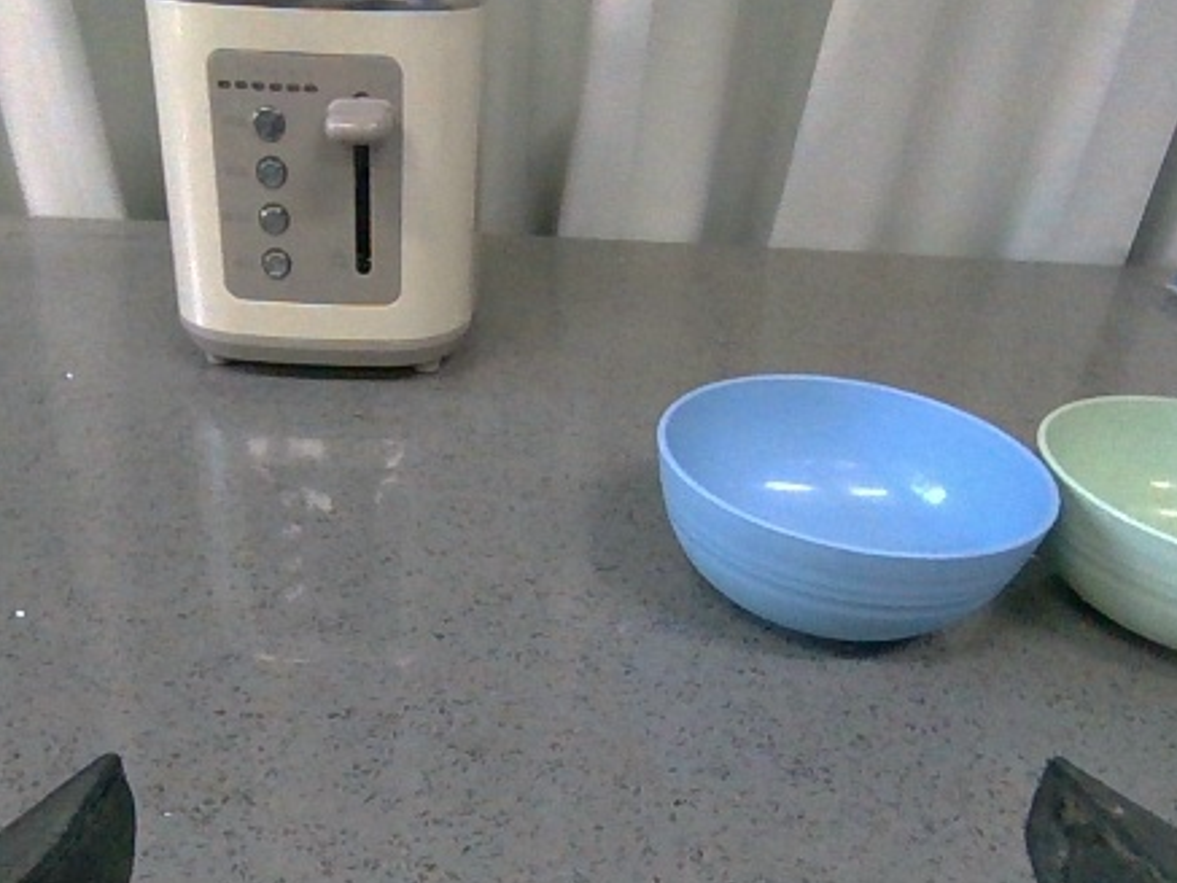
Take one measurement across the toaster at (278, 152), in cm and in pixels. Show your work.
Real size ≈ 14.4 cm
Opposite edges: (163, 149), (475, 158)
Size in the image = sqrt((475 - 163)^2 + (158 - 149)^2) = 312 px
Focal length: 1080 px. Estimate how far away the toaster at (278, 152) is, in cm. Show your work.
Distance = focal length * real size / size in the image = 1080 * 14.4 / 312 = 49.8 cm
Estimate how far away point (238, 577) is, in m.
0.398
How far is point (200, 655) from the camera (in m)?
0.357
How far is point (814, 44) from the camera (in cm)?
72.0
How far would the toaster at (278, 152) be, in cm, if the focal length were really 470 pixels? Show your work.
Distance = focal length * real size / size in the image = 470 * 14.4 / 312 = 21.7 cm
